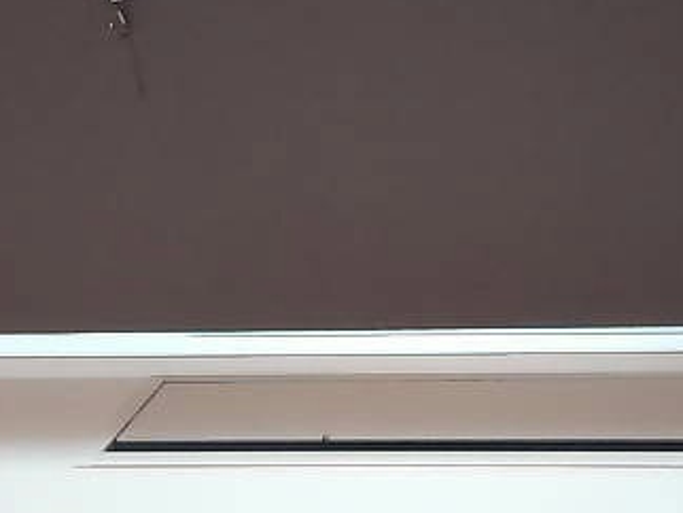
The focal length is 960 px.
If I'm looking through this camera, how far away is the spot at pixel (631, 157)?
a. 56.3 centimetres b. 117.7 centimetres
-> a
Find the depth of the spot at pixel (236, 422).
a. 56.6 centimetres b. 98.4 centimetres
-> a
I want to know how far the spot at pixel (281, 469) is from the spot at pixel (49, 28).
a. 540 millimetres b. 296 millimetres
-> b
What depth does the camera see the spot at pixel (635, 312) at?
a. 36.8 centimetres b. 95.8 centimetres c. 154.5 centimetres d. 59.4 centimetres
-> d
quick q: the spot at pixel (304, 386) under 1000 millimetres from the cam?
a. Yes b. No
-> a
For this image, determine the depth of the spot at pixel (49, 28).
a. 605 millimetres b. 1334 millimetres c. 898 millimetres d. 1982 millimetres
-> a
